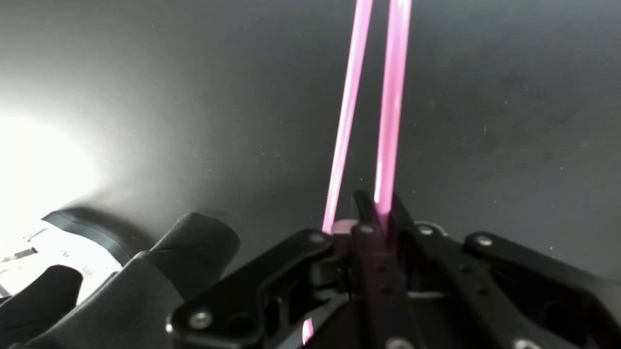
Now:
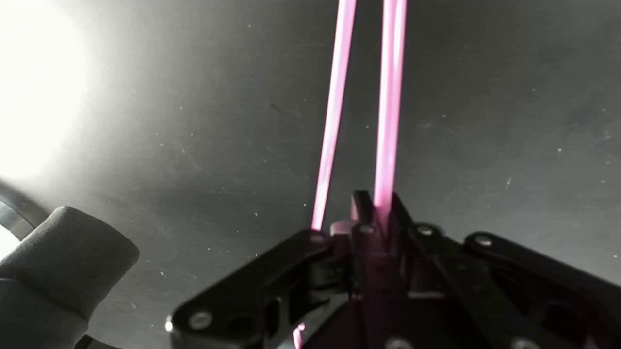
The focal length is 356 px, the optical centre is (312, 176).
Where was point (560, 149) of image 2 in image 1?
[508, 103]
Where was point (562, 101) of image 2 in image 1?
[500, 75]
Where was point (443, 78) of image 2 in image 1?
[437, 75]
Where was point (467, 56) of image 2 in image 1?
[447, 61]
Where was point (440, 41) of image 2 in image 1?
[432, 55]
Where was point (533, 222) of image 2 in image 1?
[510, 156]
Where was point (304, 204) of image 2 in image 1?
[364, 180]
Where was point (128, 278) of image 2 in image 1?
hidden
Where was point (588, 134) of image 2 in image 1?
[520, 91]
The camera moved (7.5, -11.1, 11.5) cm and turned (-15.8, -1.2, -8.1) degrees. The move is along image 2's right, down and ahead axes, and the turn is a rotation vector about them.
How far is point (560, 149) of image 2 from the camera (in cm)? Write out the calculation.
Match in image 1: (508, 103)
Lens distortion: small
Corrected for the turn = (508, 103) rotated by (15.8, 1.2, 8.1) degrees = (553, 24)
Disparity in y = 24 - 149 = -125 px
Pixels from centre = 24 - 176 = -152 px
Depth = (focal length × move down - pixels from centre × move ahead) / disparity = (356 × (-11.1) - (-152) × 11.5) / (-125) = (-3951.6 - (-1748)) / (-125) = -2203.6 / (-125) = 17.6 cm
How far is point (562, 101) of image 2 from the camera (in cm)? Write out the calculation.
Match in image 1: (500, 75)
Lens distortion: small
Corrected for the turn = (500, 75) rotated by (15.8, 1.2, 8.1) degrees = (554, -11)
Disparity in y = -11 - 101 = -112 px
Pixels from centre = -11 - 176 = -187 px
Depth = (focal length × move down - pixels from centre × move ahead) / disparity = (356 × (-11.1) - (-187) × 11.5) / (-112) = (-3951.6 - (-2150.5)) / (-112) = -1801.1 / (-112) = 16.1 cm
